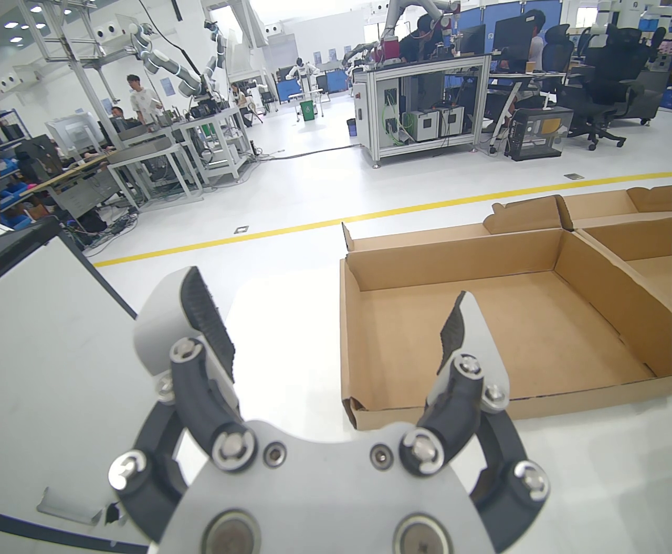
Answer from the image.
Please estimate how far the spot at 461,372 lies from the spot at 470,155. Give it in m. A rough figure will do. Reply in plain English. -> distance from the spot at 461,372 to the spot at 470,155 is roughly 3.4 meters
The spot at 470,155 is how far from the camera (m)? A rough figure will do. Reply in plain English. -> As far as I can tell, the spot at 470,155 is 2.7 meters from the camera.
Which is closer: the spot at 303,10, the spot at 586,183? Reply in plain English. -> Looking at the spot at 303,10 and the spot at 586,183, what sits nearer the lens is the spot at 586,183.
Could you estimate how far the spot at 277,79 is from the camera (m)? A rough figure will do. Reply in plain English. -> Along the camera's viewing axis, the spot at 277,79 is 5.7 meters out.
